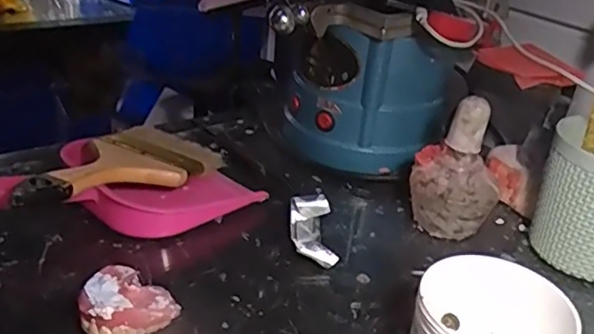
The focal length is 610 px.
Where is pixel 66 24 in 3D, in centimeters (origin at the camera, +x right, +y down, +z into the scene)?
(-39.6, -24.4, 104.4)

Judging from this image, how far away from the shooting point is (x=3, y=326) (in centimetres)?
39.7

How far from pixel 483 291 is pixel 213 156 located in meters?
0.289

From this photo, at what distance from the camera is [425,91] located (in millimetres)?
584

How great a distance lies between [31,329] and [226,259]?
14.8 cm

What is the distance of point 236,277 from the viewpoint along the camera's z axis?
457mm

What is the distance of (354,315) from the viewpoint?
1.410ft

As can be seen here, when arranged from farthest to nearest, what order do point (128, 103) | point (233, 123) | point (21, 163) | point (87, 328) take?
point (128, 103) > point (233, 123) > point (21, 163) > point (87, 328)

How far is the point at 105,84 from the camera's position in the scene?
0.942 metres

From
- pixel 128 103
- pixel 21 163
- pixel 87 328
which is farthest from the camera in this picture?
pixel 128 103

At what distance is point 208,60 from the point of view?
3.223 feet

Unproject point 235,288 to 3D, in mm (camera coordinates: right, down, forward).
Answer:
(-45, 88, 445)

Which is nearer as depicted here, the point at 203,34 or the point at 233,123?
the point at 233,123

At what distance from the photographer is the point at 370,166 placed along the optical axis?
0.597 metres

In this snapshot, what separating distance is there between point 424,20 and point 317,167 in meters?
0.174

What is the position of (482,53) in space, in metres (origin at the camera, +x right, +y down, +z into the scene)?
(0.156, -0.095, 0.516)

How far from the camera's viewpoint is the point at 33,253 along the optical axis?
45.8 cm

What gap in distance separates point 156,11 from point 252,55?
8.18 inches

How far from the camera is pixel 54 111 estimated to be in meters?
0.916

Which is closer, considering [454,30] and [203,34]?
[454,30]

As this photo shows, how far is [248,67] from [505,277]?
51.8 centimetres

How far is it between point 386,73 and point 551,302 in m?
0.264

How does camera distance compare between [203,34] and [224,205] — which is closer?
[224,205]
